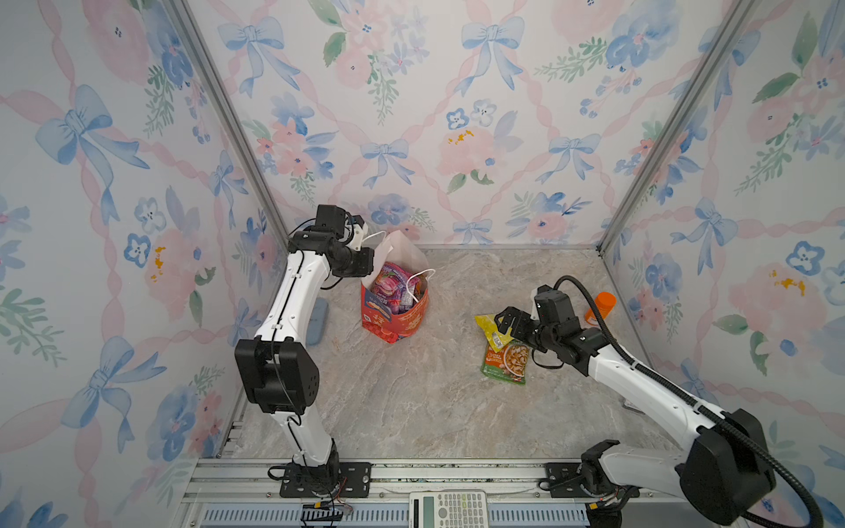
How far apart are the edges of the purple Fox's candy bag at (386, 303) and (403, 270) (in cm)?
10.1
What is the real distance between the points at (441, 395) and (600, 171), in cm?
83.8
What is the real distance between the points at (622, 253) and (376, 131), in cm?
94.6
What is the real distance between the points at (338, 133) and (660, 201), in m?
0.969
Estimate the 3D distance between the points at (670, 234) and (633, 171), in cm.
23.4
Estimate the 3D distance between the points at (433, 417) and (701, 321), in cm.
71.9
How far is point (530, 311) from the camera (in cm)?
105.6
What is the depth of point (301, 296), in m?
0.526
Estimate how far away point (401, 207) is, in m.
1.137
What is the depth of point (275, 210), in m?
1.119
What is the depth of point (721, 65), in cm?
77.0
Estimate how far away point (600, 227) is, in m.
1.199
